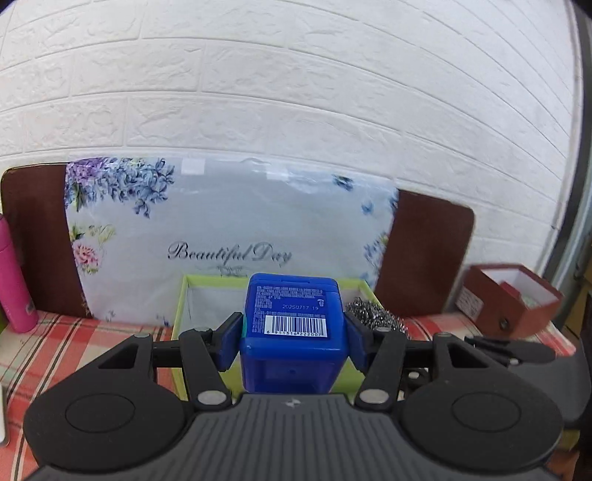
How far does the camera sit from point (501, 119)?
1.275 feet

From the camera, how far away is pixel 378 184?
0.380 metres

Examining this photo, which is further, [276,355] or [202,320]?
[202,320]

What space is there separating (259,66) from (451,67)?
1.055 feet

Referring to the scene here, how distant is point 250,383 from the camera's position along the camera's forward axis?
13.0cm

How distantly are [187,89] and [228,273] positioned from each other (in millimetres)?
256

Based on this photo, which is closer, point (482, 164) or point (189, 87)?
point (189, 87)

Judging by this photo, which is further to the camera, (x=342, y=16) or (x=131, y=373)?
(x=342, y=16)

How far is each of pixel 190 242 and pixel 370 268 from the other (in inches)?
10.82

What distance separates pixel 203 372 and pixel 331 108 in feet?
1.168

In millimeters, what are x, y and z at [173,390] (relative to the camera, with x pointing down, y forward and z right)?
(173, 286, -147)

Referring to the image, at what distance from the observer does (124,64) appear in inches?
9.60

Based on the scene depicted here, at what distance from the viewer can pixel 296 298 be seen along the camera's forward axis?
0.141 m

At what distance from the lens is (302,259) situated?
39.5 cm

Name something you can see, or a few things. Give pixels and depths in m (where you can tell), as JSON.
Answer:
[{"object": "brown open box", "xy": [511, 296], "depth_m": 0.397}, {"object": "blue plastic box", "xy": [294, 329], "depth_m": 0.124}, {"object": "pink bottle", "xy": [15, 281]}, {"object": "green storage box", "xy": [181, 315], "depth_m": 0.306}]

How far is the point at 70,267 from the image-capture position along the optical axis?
0.316 metres

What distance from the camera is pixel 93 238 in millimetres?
306

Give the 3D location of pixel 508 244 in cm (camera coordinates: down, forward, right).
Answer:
(-1.4, 54.2, 55.3)
